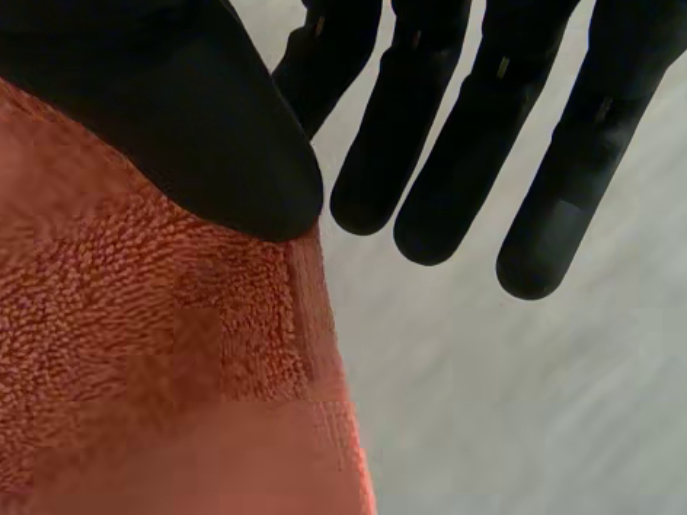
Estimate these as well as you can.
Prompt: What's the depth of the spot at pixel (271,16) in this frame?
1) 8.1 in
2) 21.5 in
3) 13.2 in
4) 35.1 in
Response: 2

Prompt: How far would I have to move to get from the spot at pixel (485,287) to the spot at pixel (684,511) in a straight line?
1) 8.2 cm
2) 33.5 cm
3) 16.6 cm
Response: 2

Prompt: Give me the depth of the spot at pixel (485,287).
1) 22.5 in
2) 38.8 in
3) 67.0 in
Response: 1

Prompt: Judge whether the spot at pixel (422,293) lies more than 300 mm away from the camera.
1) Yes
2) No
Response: 1

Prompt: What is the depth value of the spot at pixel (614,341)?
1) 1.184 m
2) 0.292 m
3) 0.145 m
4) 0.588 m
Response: 4

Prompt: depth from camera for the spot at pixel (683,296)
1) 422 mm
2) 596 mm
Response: 2

